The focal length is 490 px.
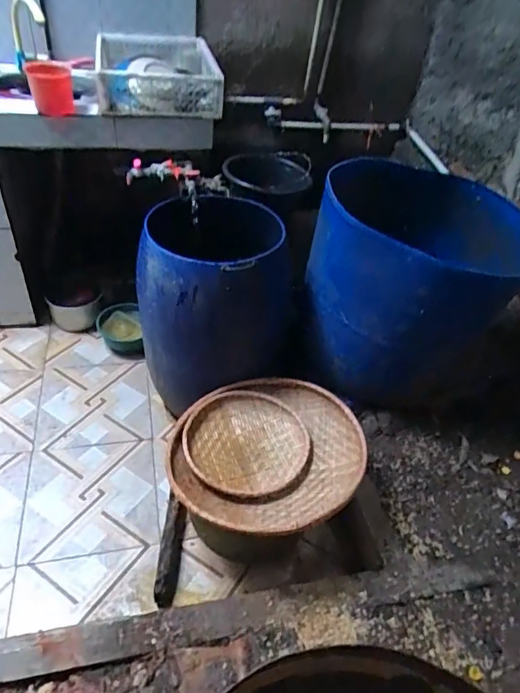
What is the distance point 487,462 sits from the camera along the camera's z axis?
161.1 cm

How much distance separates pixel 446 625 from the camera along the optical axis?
124.1 cm

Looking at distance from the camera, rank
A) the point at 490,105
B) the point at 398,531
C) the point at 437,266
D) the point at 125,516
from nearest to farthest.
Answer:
1. the point at 437,266
2. the point at 398,531
3. the point at 125,516
4. the point at 490,105

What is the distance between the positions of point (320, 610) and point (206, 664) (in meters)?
0.305

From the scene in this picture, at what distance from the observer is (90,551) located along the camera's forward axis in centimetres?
145.6

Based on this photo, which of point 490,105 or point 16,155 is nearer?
point 16,155

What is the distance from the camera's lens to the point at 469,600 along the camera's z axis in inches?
50.66

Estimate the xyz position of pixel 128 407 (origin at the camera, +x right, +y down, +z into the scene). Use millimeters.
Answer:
(-510, 237, 1893)

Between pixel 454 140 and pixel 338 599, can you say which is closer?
pixel 338 599

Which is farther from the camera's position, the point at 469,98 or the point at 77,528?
the point at 469,98

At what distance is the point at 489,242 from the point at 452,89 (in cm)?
93.6

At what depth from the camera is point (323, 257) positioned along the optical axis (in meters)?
1.508

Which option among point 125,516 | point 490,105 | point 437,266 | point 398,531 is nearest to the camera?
point 437,266

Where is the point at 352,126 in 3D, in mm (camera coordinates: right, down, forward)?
(418, -996, 2212)

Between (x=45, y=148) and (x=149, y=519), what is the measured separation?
125.3cm

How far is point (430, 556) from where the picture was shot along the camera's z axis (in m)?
1.364

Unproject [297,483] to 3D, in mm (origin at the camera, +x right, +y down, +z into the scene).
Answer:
(104, 382, 1357)

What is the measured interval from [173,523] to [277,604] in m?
0.400

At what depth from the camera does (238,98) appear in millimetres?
2156

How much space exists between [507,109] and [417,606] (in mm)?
1787

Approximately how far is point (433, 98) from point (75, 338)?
1880 millimetres

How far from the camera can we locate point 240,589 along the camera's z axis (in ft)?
4.554

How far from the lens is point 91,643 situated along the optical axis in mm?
1129
